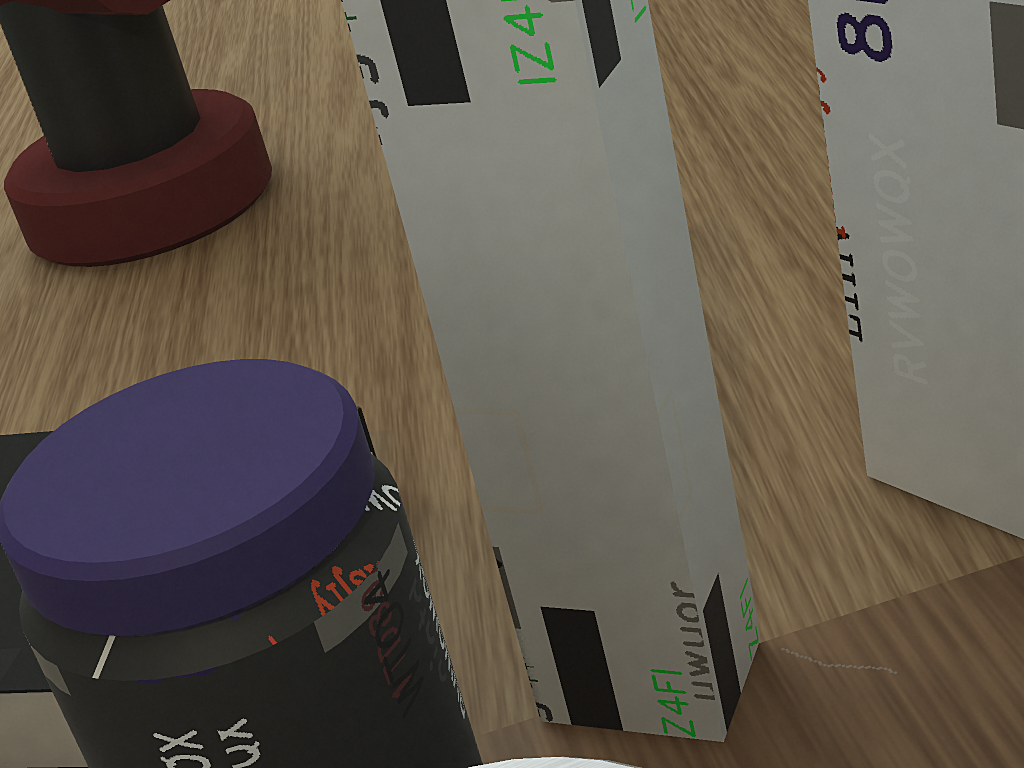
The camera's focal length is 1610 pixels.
Input: What distance separates the jar at [230, 581] from the camera? In mm, please. Answer in JSON.
Output: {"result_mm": 249}
Input: Between the spot at pixel [581, 233] and the jar at [230, 581], what's the distance? In mm, please. Answer in JSON.
Output: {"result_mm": 99}
Input: Quick sanity check: the spot at pixel [520, 341] more than 500 millimetres out from the camera? Answer in JSON.
Output: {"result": false}
Input: How far from the camera would you say the spot at pixel [930, 62] is? In mm, please. Answer in JSON.
Output: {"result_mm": 354}
Input: How far is the spot at pixel [581, 233] from where the picture was taken? In mm, please. Answer in JSON.
Output: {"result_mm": 305}
Input: How long would a straight line from the spot at pixel [33, 192] to the spot at pixel [520, 341] be? In mm, please. Answer in JSON.
Output: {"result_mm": 411}
Input: I'd like the distance from the camera to the spot at pixel [675, 712]. In mm, please. Answer in JSON.
Output: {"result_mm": 368}
